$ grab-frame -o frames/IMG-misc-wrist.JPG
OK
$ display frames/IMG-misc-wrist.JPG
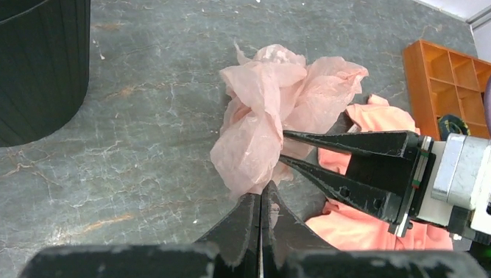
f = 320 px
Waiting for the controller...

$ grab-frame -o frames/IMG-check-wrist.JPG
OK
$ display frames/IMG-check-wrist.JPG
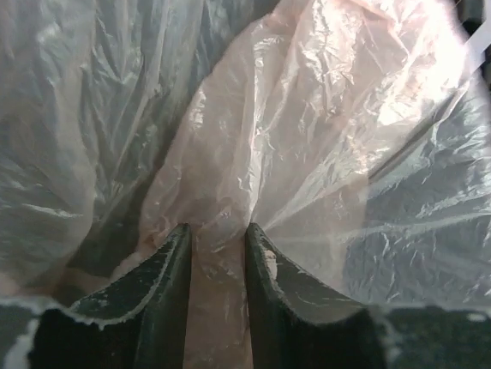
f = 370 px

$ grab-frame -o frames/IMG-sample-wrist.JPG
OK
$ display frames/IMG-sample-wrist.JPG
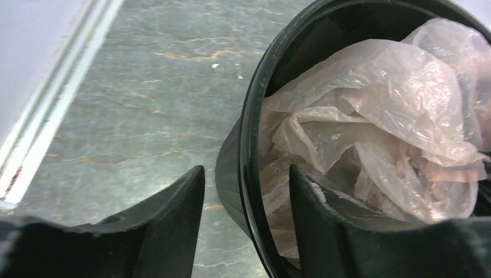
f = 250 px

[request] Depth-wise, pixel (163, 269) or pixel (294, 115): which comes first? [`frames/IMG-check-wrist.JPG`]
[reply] pixel (163, 269)
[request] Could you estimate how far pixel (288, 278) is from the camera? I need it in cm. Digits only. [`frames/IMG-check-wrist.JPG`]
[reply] 9.1
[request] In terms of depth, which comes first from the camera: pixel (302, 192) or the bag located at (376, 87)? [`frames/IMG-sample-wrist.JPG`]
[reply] pixel (302, 192)
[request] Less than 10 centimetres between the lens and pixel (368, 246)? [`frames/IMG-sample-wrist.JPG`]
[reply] yes
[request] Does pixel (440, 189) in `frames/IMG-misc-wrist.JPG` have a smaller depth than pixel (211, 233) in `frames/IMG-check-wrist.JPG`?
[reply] no
